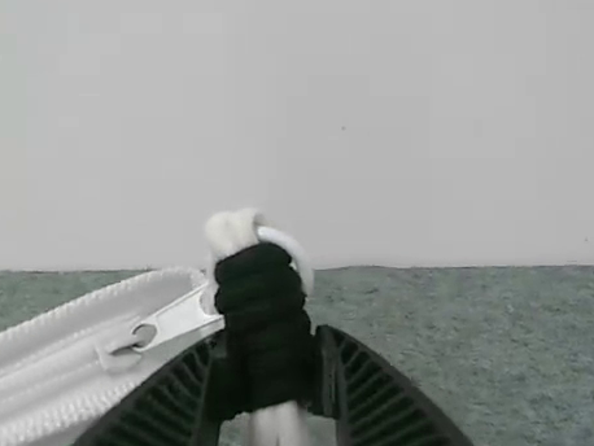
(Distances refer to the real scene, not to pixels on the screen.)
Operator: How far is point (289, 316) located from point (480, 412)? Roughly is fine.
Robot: around 11 inches
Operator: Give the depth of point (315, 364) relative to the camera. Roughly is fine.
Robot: around 5 inches
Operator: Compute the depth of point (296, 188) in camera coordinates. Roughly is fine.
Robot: around 19 inches
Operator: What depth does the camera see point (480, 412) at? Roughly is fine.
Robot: around 14 inches
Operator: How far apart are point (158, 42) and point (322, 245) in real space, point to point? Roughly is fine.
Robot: around 8 inches
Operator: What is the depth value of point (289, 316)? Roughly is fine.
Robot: around 5 inches
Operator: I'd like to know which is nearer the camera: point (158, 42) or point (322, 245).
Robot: point (158, 42)
